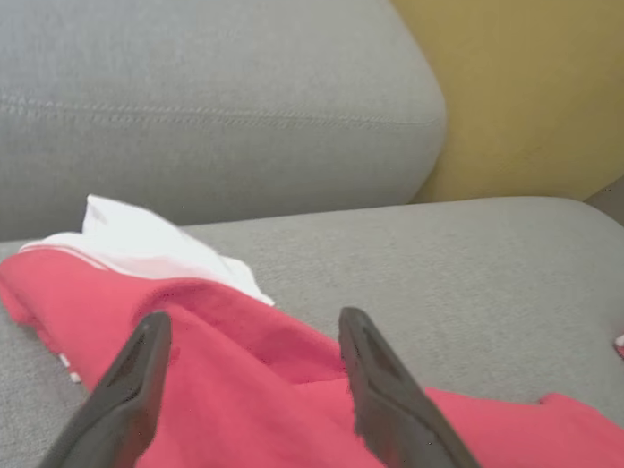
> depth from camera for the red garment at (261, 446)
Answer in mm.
164 millimeters
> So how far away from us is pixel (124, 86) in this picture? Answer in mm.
340 millimeters
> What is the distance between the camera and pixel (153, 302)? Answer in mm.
163 millimeters
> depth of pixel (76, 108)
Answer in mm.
318 millimeters
